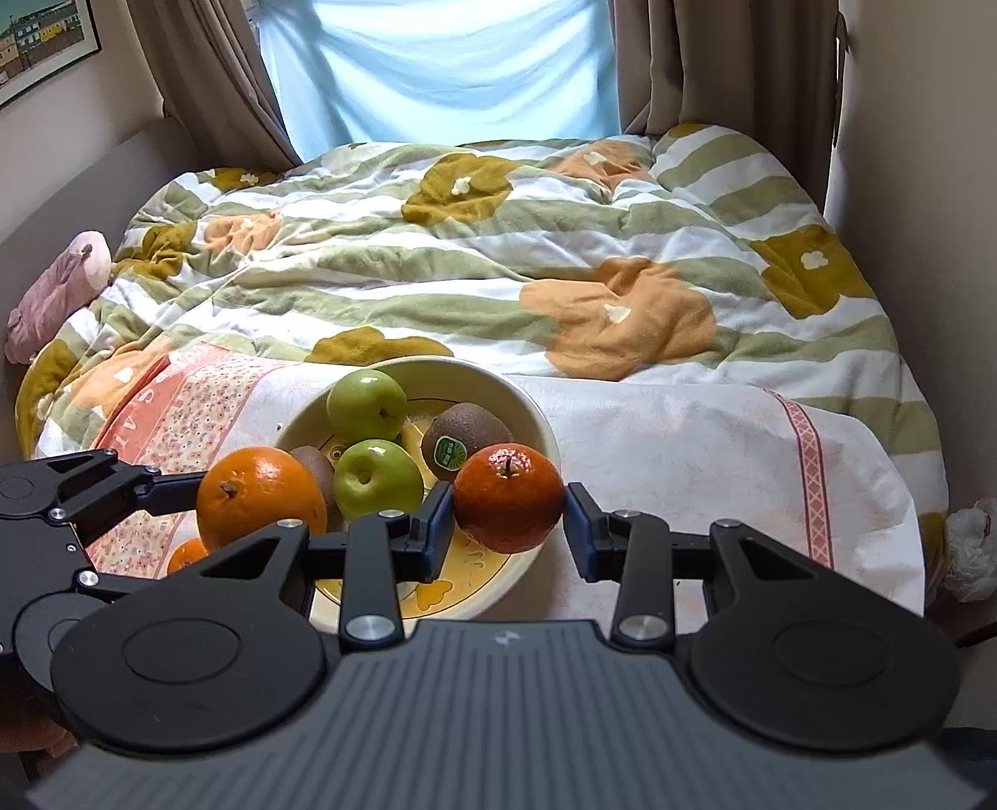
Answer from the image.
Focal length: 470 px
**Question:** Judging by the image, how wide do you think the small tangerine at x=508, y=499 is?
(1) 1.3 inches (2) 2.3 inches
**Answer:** (1)

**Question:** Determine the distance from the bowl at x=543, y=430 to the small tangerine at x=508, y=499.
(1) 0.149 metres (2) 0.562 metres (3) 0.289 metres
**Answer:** (1)

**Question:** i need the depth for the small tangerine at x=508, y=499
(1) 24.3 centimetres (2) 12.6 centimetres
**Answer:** (2)

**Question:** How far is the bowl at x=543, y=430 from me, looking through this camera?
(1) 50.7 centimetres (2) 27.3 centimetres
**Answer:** (2)

